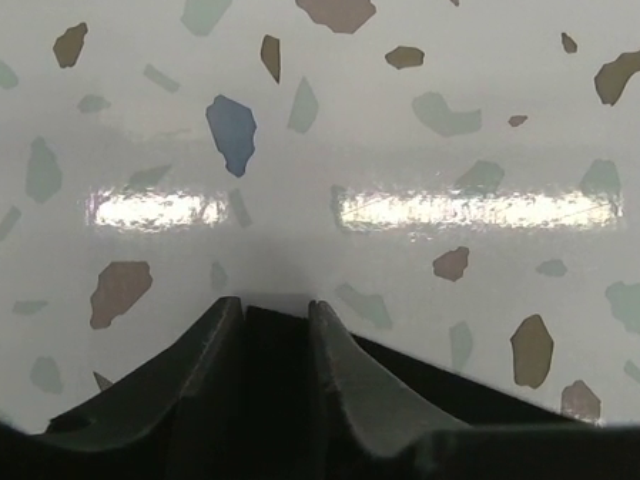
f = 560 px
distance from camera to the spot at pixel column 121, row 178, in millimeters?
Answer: 148 millimeters, roughly.
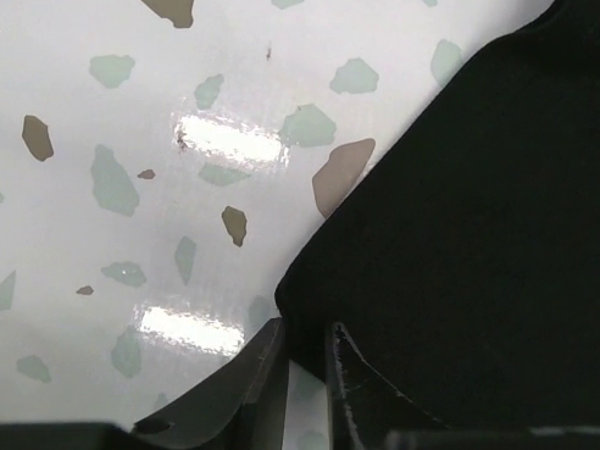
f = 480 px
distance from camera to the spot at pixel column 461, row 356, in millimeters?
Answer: 146 millimeters, roughly.
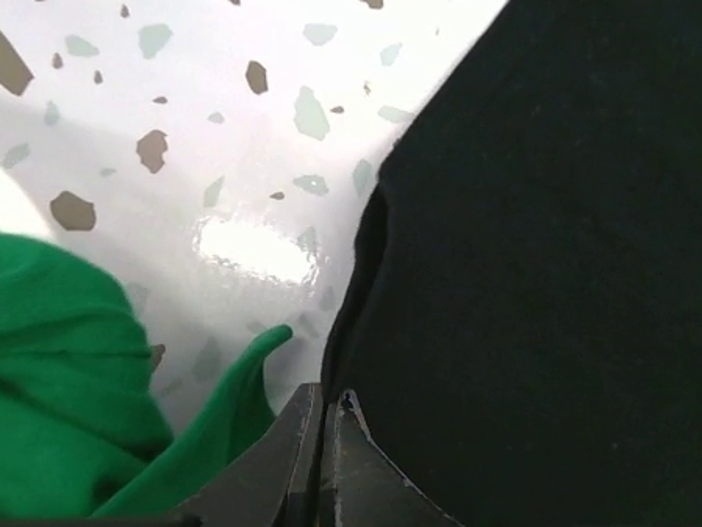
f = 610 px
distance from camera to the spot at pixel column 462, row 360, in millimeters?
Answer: 230 millimeters, roughly.
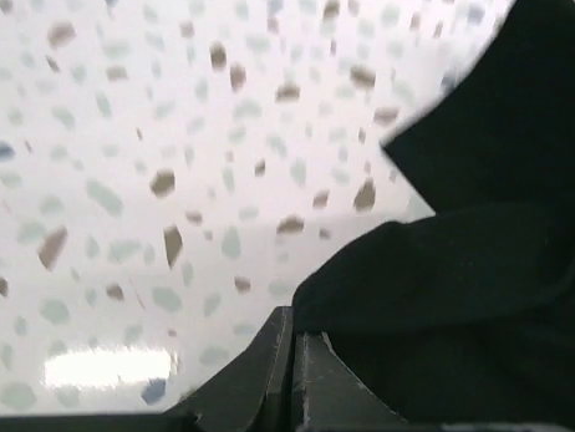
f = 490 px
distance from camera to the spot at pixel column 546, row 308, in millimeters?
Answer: 258 millimeters, roughly.
